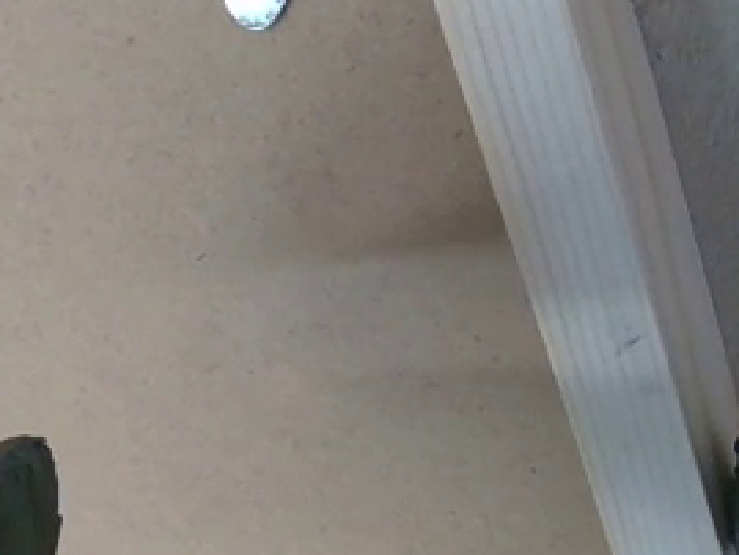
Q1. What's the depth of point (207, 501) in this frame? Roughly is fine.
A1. 21 cm or so.

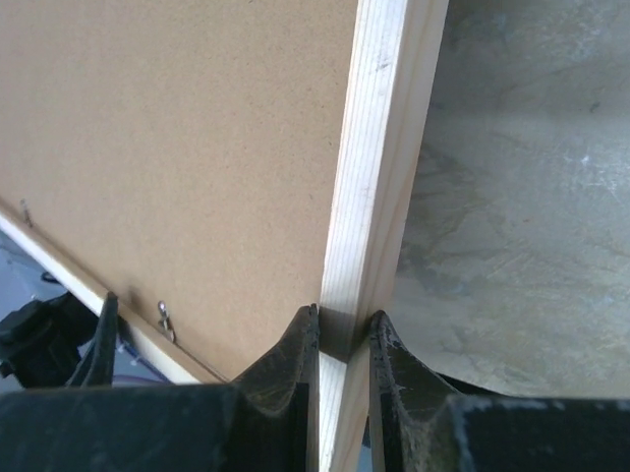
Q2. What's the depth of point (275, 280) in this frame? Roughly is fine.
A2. 17 cm or so.

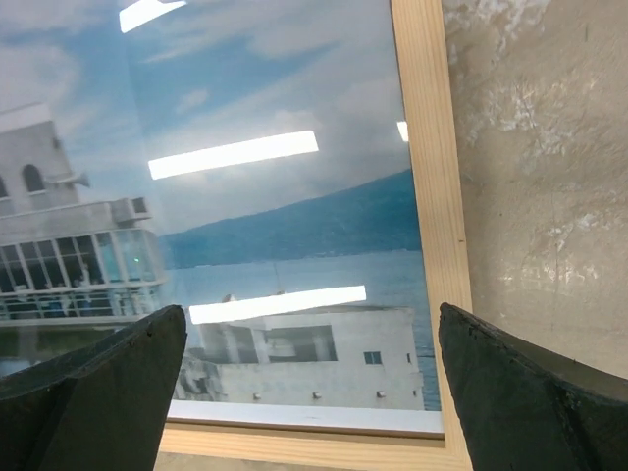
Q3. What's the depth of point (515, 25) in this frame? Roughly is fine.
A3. 18 cm or so.

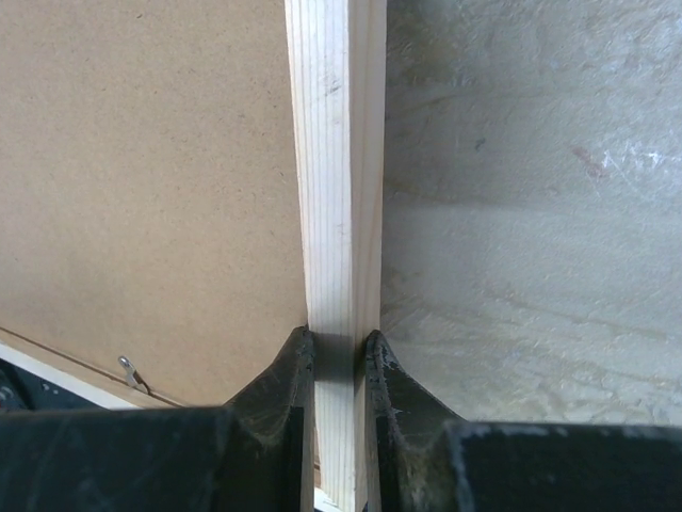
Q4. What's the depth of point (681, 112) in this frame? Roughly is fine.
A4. 14 cm or so.

